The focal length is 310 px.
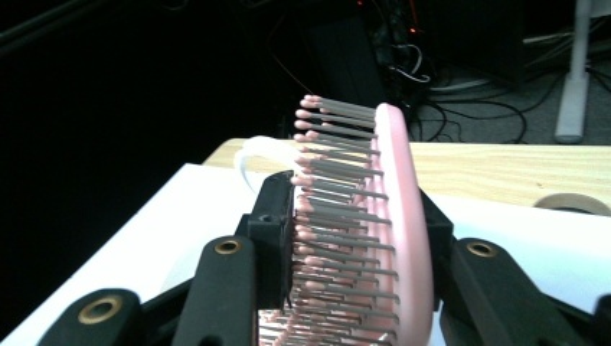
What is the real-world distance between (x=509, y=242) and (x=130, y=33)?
3.568 ft

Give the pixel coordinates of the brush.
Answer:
[399,209]

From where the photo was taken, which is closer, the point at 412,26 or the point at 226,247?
the point at 226,247

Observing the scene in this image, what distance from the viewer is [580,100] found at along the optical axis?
3.724 feet

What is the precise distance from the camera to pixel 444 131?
1.34 m

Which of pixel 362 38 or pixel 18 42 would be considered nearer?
pixel 18 42

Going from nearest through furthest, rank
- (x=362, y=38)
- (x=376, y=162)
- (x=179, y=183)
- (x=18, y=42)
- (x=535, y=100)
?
(x=376, y=162), (x=179, y=183), (x=18, y=42), (x=362, y=38), (x=535, y=100)

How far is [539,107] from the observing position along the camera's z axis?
1.22 m

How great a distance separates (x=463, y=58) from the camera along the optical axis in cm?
143.7

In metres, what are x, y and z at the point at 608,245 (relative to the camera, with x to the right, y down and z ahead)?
(0.195, 0.047, 0.201)

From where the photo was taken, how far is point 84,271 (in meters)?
0.46

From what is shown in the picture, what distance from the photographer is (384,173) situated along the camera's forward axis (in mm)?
83

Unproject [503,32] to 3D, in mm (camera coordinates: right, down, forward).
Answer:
(753, -533, 1179)

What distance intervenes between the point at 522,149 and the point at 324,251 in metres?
0.32

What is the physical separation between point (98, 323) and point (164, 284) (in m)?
0.35

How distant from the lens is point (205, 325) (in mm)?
48

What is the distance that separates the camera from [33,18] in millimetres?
726

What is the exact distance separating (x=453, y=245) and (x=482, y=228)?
20.3cm
